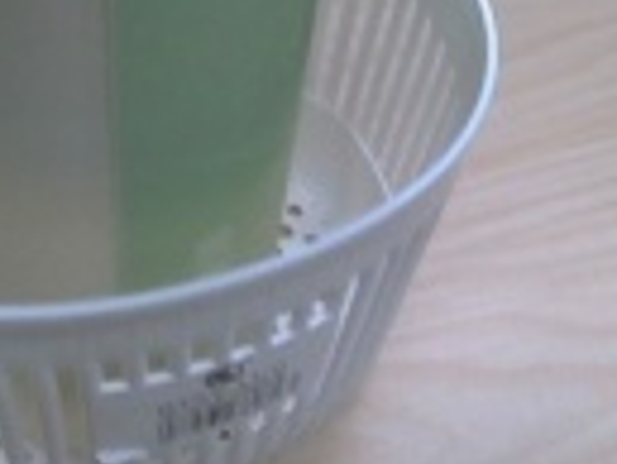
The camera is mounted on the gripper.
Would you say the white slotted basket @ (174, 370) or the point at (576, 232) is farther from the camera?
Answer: The point at (576, 232).
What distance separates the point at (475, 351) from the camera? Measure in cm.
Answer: 29 centimeters.
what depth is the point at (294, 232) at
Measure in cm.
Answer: 30 centimeters.
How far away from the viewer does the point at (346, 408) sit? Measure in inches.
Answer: 11 inches.
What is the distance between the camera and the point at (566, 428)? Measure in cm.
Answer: 28 centimeters.
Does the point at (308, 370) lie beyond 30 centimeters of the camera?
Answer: No.
